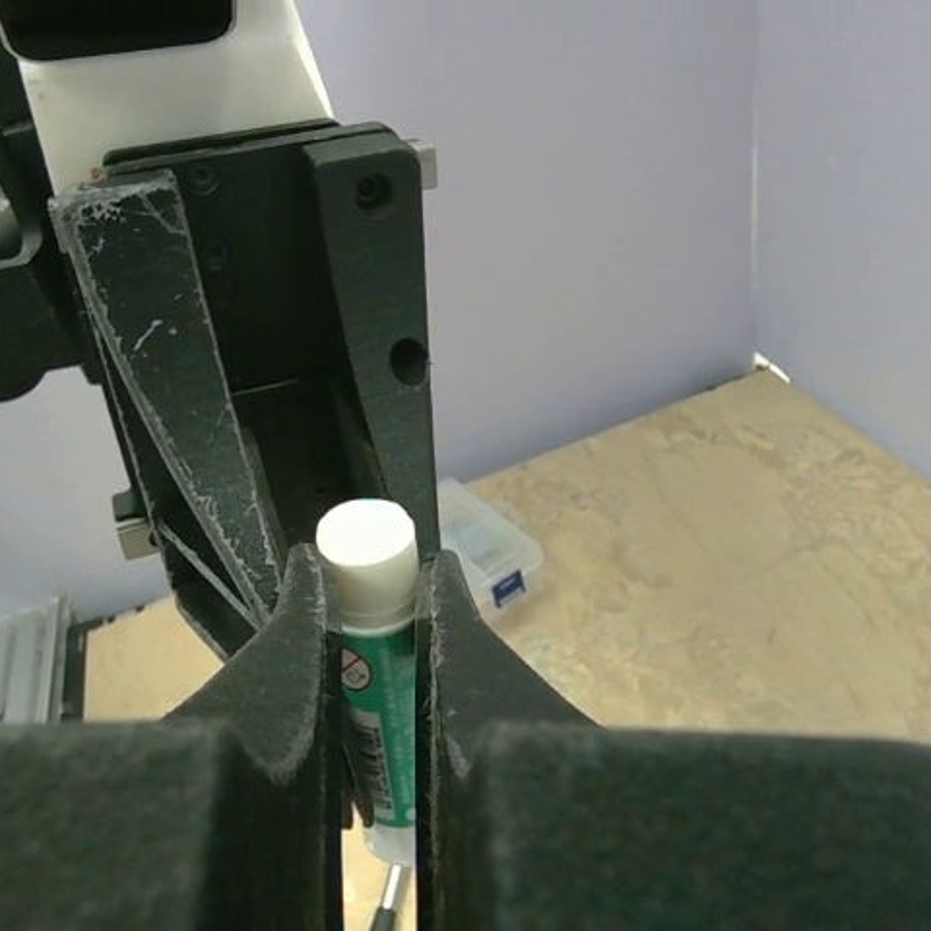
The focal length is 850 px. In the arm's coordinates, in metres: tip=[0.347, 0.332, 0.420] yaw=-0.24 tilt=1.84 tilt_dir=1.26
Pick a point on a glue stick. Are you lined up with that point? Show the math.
Glue stick: at (367, 532)
Where the gripper would land if lowered vertically: (381, 625)
Gap right in the picture ≈ 0.003 m
Gap up in the picture ≈ 0.001 m
Picture right, in the arm's axes = (cos(yaw), sin(yaw)) = (cos(-0.24), sin(-0.24)) = (0.971, -0.238)
Picture up, in the arm's axes = (-sin(yaw), cos(yaw)) = (0.238, 0.971)
Move = gap right * picture right + gap up * picture up = 0.003 * (0.971, -0.238) + 0.001 * (0.238, 0.971) = (0.003, 0.000) m
Target = tip + move = (0.347, 0.332) + (0.003, 0.000) = (0.350, 0.332) m
Length of the move = sqrt(0.003^2 + 0.000^2) = 0.003 m
Lined up (within 0.02 m)? 0.003 < 0.02, so yes
